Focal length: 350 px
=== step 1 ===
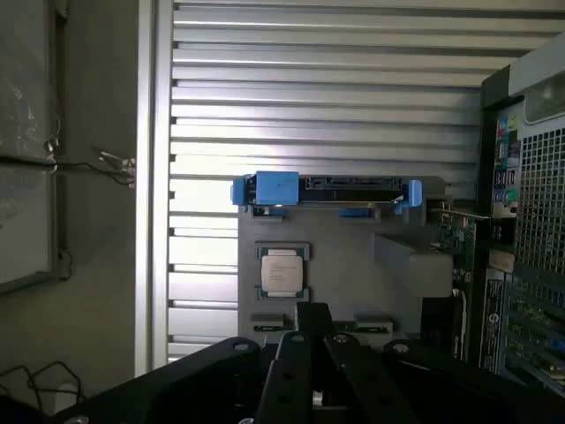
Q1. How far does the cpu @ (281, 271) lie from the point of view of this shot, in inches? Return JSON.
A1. {"result_in": 14.0}

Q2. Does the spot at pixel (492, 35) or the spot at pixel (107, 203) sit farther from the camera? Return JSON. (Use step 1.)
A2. {"result": "spot at pixel (107, 203)"}

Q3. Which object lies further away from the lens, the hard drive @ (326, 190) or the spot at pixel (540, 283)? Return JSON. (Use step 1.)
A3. {"result": "spot at pixel (540, 283)"}

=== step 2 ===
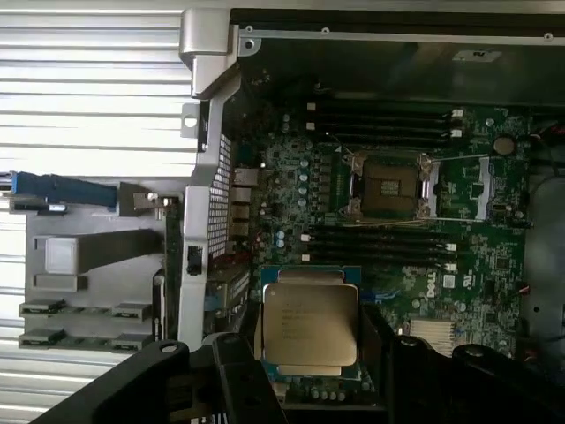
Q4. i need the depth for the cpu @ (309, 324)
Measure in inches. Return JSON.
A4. {"result_in": 5.7}

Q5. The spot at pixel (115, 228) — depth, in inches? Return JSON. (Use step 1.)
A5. {"result_in": 47.6}

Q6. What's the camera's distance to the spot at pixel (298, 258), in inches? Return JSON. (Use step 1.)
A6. {"result_in": 14.1}

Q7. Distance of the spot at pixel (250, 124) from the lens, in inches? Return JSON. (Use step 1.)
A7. {"result_in": 14.6}

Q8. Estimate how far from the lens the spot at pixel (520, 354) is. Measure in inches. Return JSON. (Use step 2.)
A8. {"result_in": 14.3}

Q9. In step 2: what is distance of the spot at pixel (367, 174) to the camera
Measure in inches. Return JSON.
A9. {"result_in": 14.6}

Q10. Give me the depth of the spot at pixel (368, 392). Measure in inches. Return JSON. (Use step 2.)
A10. {"result_in": 14.5}

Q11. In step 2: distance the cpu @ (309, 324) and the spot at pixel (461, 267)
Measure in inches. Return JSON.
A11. {"result_in": 11.2}

